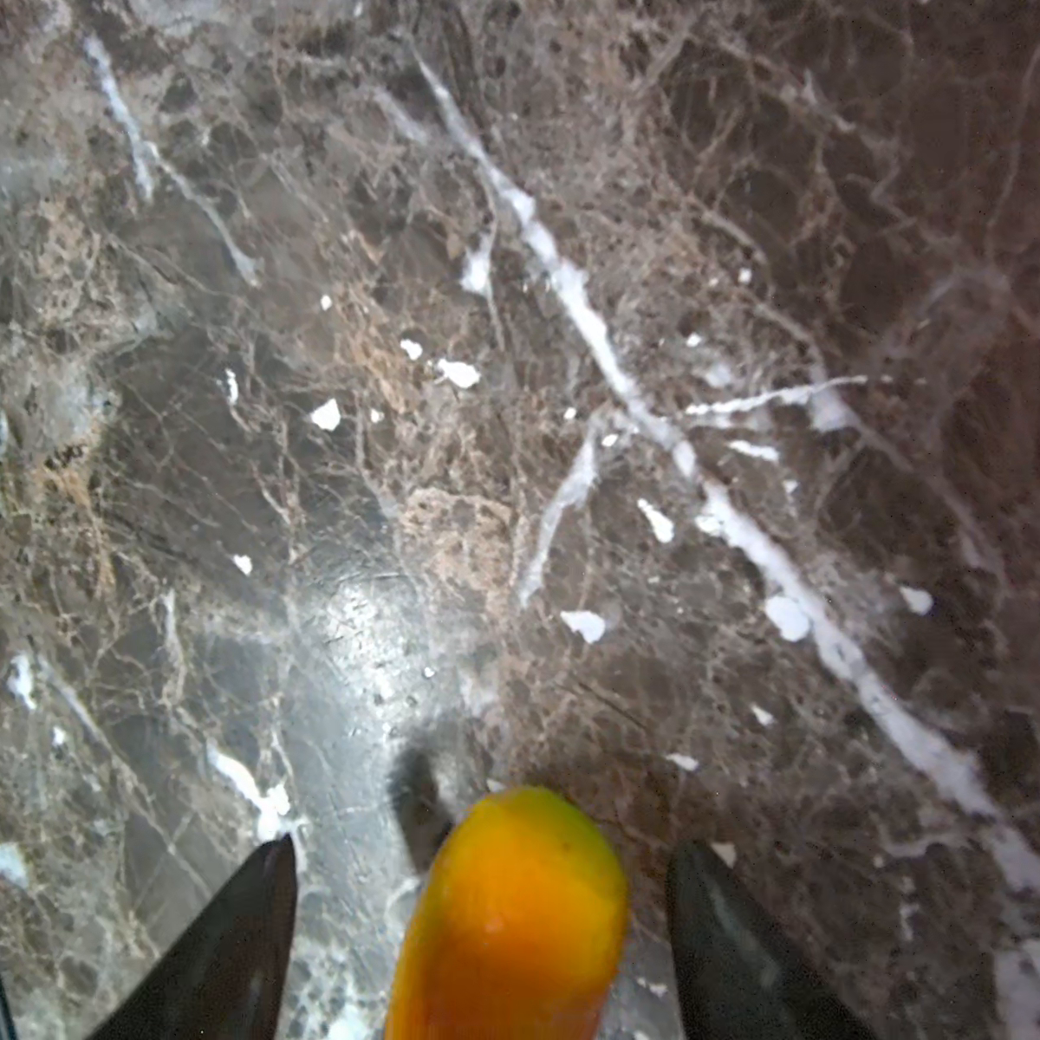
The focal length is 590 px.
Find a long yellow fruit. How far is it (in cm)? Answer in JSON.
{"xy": [510, 958], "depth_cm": 8.2}
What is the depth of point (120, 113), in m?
0.143
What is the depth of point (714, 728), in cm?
10.4
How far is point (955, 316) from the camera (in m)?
0.098
